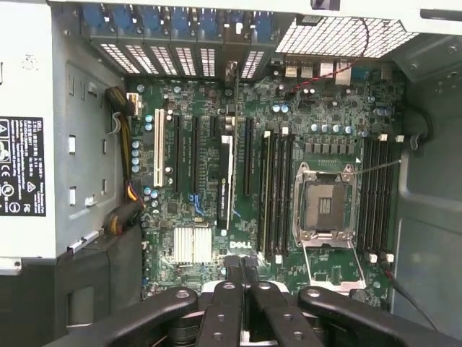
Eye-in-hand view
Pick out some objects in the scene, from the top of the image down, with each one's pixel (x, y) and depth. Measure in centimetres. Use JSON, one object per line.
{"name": "black cable bundle", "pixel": [115, 95], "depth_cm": 25.4}
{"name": "green computer motherboard", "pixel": [217, 166], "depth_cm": 33.2}
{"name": "black cable bundle", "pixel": [126, 215], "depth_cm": 26.7}
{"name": "black cable bundle", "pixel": [394, 283], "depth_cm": 32.0}

